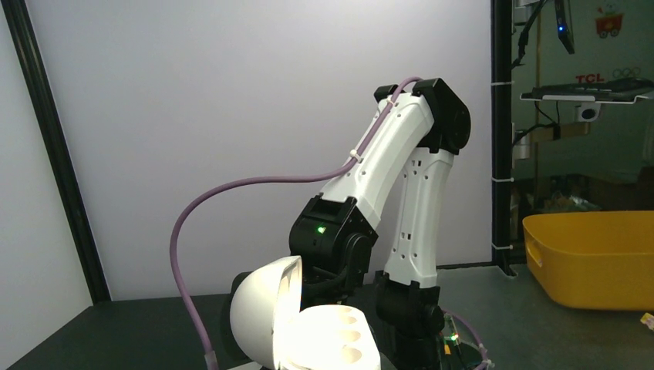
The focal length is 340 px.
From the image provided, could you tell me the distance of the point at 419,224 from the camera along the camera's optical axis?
1.514 ft

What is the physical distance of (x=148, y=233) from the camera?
83.7 centimetres

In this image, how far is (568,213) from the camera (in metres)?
0.722

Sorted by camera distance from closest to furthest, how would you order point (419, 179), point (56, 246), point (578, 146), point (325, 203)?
point (325, 203) < point (419, 179) < point (56, 246) < point (578, 146)

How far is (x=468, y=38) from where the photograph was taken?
69.7 cm

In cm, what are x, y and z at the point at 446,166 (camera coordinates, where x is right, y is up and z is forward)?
(16.3, 3.0, 46.7)

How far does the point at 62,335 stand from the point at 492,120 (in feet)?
3.385

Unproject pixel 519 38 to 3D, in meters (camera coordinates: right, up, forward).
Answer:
(0.379, 0.298, 0.665)

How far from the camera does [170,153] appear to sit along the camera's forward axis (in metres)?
0.788

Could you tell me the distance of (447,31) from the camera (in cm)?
69.6

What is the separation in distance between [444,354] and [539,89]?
20.41 inches

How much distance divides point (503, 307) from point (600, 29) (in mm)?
2099

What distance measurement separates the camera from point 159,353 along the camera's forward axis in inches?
24.30

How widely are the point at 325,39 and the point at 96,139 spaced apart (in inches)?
23.09

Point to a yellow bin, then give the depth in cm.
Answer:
[594,258], 54.8 cm

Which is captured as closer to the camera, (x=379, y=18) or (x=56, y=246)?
(x=379, y=18)

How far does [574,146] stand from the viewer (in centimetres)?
210.1

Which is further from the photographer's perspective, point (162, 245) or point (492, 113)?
point (162, 245)
